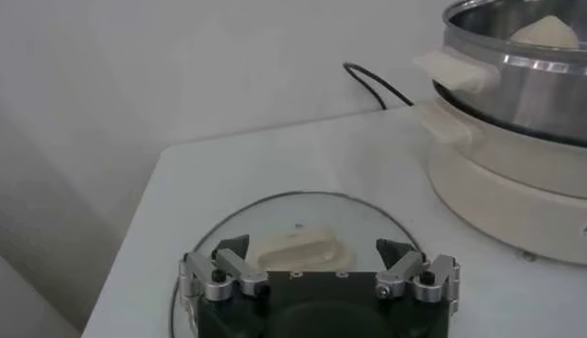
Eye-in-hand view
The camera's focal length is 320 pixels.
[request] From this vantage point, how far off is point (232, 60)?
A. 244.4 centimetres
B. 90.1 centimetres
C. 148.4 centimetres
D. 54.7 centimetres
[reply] D.
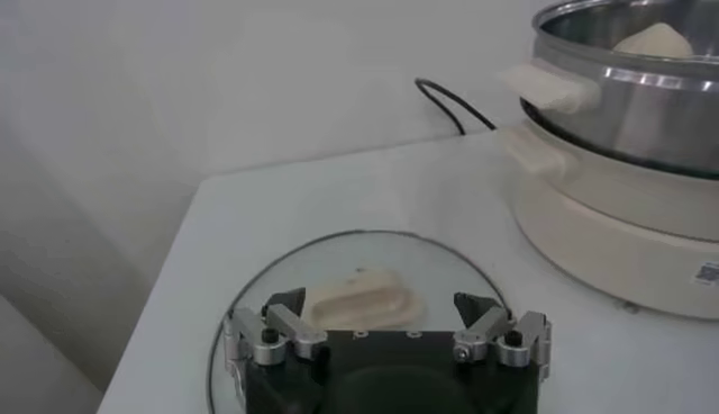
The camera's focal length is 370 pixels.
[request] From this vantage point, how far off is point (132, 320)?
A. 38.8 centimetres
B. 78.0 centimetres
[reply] B.
